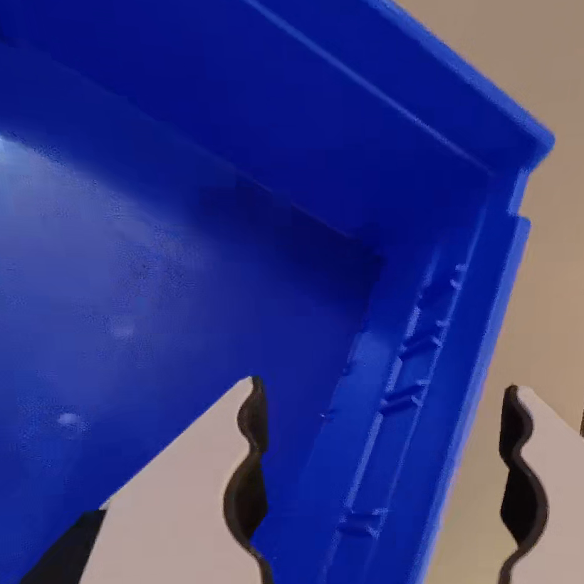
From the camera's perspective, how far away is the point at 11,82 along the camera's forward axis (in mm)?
269

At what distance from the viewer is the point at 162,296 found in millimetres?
254

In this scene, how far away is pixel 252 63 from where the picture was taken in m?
0.234

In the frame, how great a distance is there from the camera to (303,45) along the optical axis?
21.9cm

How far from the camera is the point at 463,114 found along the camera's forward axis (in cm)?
21.3
